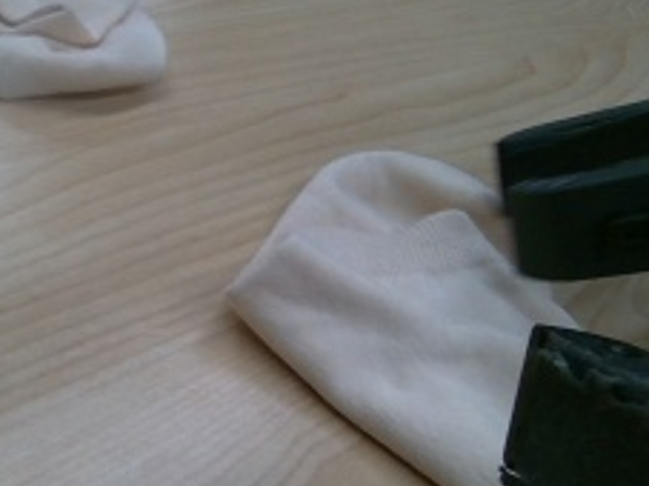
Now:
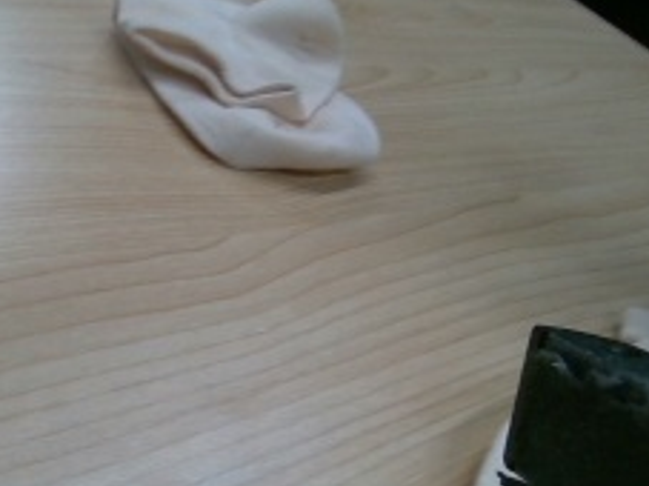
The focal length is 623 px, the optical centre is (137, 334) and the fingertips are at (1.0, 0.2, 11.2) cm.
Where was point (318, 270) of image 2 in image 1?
[82, 192]
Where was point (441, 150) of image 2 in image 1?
[261, 57]
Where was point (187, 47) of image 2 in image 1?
out of view
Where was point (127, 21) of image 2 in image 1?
out of view
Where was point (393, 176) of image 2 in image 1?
[195, 87]
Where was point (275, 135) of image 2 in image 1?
[37, 58]
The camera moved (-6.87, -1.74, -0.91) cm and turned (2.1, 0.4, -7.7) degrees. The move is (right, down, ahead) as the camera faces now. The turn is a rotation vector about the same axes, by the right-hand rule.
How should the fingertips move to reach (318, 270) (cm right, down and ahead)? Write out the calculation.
Same point in image 1: (82, 192)
Lens distortion: small
With the camera's turn undone = (82, 192) rotated by (-2.1, -0.4, 7.7) degrees = (96, 209)
Shift in x = 96 − 318 = -222 px
Pixels from centre = 96 − 137 = -41 px
Depth = (focal length × move right − pixels from centre × move ahead) / shift = (623 × (-6.87) − (-41) × (-0.91)) / (-222) = (-4280.01 − 37.31) / (-222) = -4317.32 / (-222) = 19.4 cm
Right of the camera = (x − centre x) × depth / focal length = (318 − 137) × 19.4 / 623 = 5.6 cm
Down from the camera = (y − centre y) × depth / focal length = (270 − 334) × 19.4 / 623 = -2.0 cm
From the fingertips = (right, down, depth) − fingertips = (5.6, -2.0, 19.4) − (1.0, 0.2, 11.2) = (4.6, -2.2, 8.2) cm
If I closed now, would that point be between the fingertips? no
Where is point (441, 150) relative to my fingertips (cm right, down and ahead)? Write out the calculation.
Same point in image 1: (261, 57)
Lens distortion: small
With the camera's turn undone = (261, 57) rotated by (-2.1, -0.4, 7.7) degrees = (289, 103)
Shift in x = 289 − 441 = -152 px
Pixels from centre = 289 − 137 = 152 px
Depth = (focal length × move right − pixels from centre × move ahead) / shift = (623 × (-6.87) − 152 × (-0.91)) / (-152) = (-4280.01 − (-138.32)) / (-152) = -4141.69 / (-152) = 27.2 cm
Right of the camera = (x − centre x) × depth / focal length = (441 − 137) × 27.2 / 623 = 13.3 cm
Down from the camera = (y − centre y) × depth / focal length = (150 − 334) × 27.2 / 623 = -8.0 cm
From the fingertips = (right, down, depth) − fingertips = (13.3, -8.0, 27.2) − (1.0, 0.2, 11.2) = (12.3, -8.2, 16.0) cm
If I closed now, would that point be between the fingertips? no
